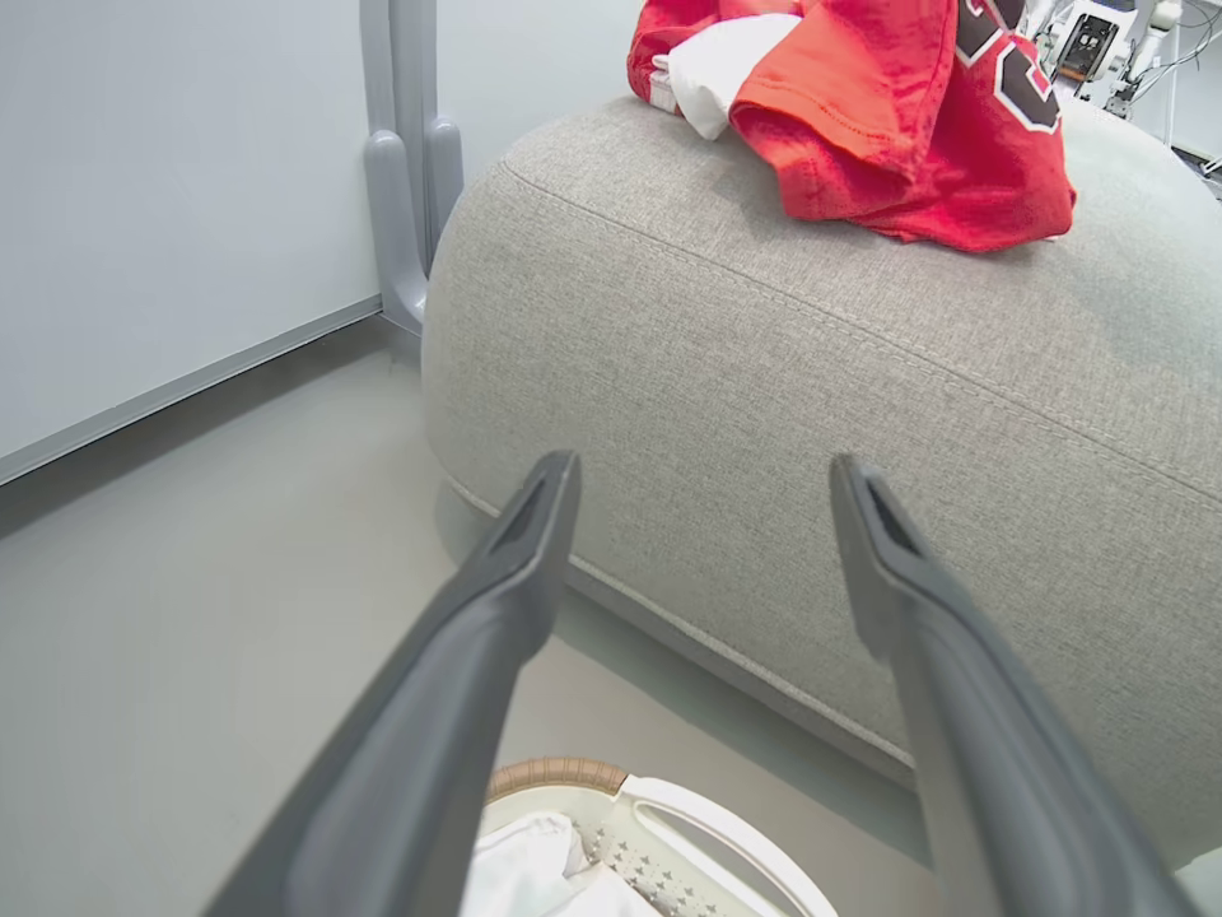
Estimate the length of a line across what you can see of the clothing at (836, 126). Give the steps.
True size ≈ 18.0 cm
Edges: (690, 126), (1062, 126)
Size in the image = 1062 - 690 = 372 px
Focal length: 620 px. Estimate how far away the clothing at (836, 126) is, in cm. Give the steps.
Distance = focal length * true size / size in the image = 620 * 18.0 / 372 = 30.0 cm
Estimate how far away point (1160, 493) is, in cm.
25.0
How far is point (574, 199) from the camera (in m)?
0.317
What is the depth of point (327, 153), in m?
0.514
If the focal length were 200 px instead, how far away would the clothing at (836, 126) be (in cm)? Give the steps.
Distance = focal length * true size / size in the image = 200 * 18.0 / 372 = 9.7 cm
